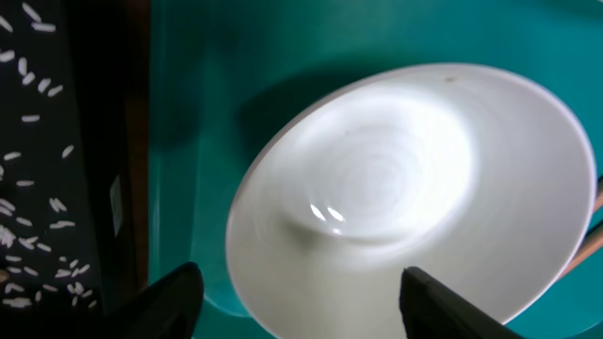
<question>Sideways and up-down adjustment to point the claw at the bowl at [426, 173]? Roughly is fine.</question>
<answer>right 6 cm, then up 1 cm</answer>
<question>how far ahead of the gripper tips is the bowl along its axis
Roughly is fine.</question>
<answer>5 cm</answer>
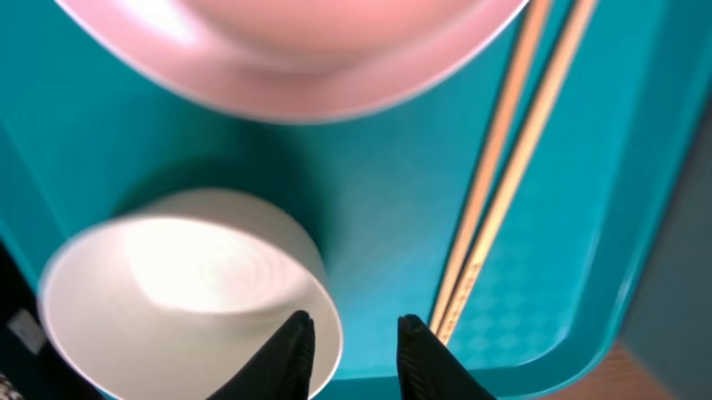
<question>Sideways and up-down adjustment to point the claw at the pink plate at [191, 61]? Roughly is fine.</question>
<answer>left 6 cm, then up 6 cm</answer>
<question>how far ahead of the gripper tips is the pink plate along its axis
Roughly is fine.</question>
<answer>7 cm</answer>
